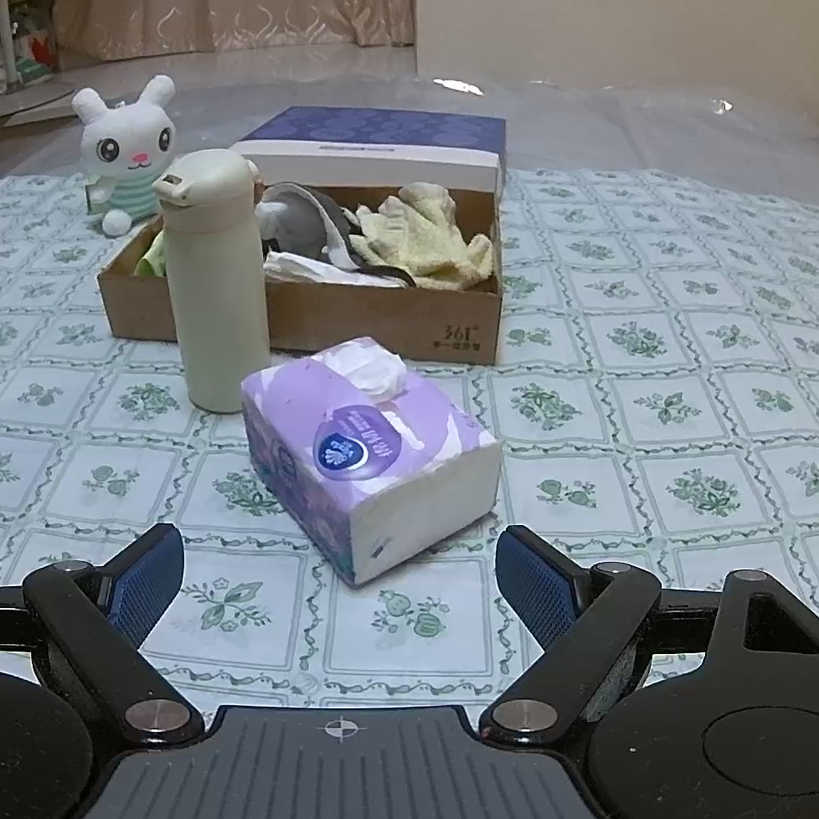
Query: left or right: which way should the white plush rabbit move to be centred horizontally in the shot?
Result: right
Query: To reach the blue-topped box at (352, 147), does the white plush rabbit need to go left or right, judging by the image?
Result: right
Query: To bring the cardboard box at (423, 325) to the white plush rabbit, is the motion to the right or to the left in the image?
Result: left
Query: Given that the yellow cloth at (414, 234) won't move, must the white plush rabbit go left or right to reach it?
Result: right
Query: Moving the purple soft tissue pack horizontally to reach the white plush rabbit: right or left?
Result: left
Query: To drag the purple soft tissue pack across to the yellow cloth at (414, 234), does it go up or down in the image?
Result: up
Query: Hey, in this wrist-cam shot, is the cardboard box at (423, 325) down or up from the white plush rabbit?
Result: down
